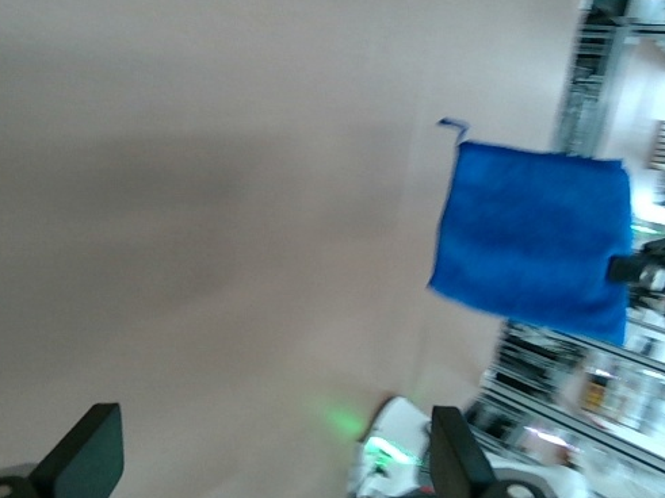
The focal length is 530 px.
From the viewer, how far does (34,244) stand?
0.42 meters

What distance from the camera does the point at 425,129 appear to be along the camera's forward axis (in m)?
0.89

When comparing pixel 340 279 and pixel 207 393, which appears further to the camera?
pixel 340 279

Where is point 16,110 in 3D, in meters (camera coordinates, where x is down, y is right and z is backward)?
(-0.105, -0.238, -0.380)

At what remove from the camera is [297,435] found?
833mm

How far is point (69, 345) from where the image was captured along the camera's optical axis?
47.1 cm

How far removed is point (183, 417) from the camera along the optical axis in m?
0.62

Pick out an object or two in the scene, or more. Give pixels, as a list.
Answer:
- towel (535, 240)

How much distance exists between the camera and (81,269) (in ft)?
1.51

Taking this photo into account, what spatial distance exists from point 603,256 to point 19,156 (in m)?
0.48

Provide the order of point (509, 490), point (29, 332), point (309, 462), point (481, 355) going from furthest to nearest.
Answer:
point (481, 355) > point (309, 462) > point (29, 332) > point (509, 490)

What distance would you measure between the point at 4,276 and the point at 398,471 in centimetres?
81.7

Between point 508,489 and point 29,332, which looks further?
point 29,332

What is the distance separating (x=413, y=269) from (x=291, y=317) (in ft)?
1.14

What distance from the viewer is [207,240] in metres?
0.57

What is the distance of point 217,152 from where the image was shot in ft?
1.79

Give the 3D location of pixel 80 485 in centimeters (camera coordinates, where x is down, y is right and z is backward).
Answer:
(5.7, -6.1, -12.4)

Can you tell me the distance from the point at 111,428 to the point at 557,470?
0.96m
